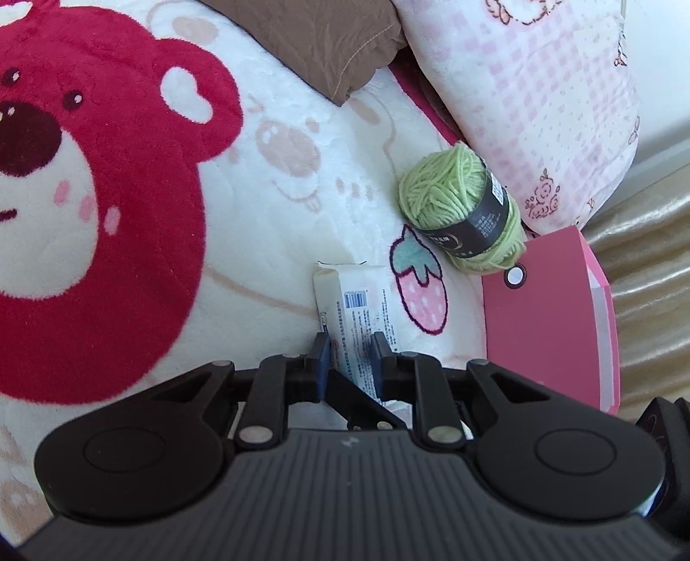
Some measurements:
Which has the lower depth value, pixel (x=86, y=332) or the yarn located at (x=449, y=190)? Pixel (x=86, y=332).
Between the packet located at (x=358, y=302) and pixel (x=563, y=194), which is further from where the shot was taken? Pixel (x=563, y=194).
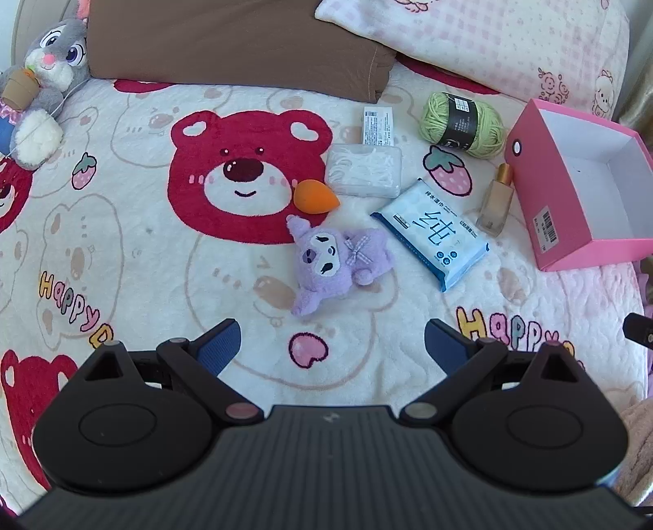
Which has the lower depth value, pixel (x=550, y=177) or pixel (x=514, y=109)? Pixel (x=550, y=177).
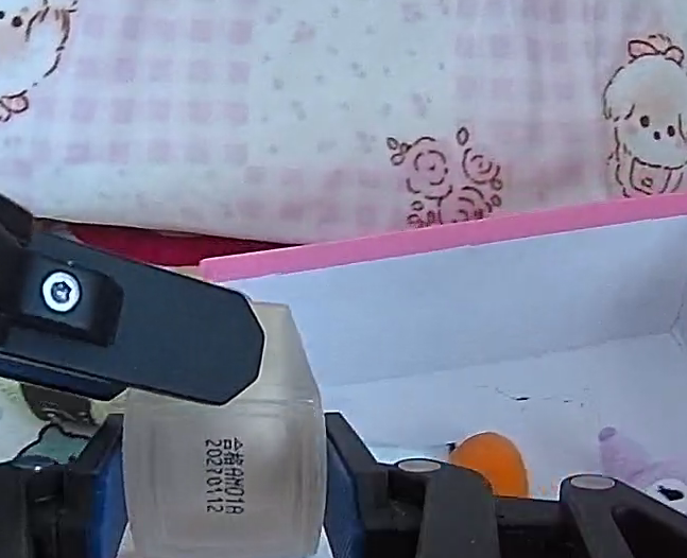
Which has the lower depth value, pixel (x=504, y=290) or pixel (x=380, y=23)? Pixel (x=504, y=290).
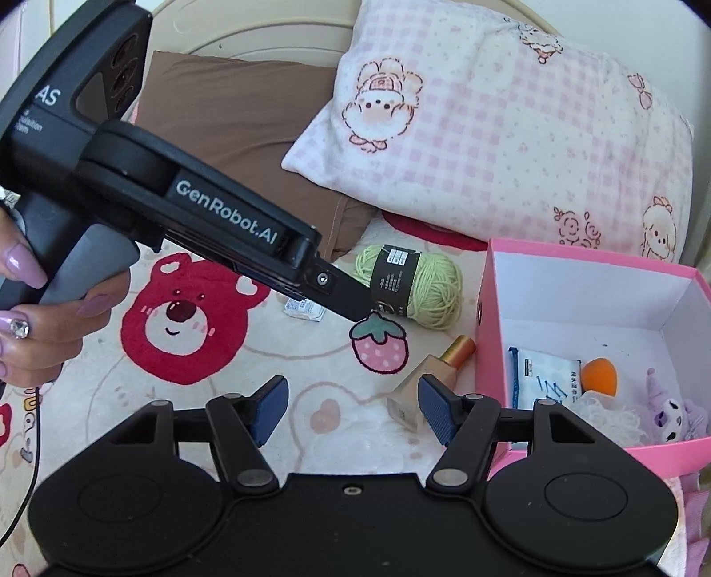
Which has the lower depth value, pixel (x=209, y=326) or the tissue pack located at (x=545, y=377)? The tissue pack located at (x=545, y=377).
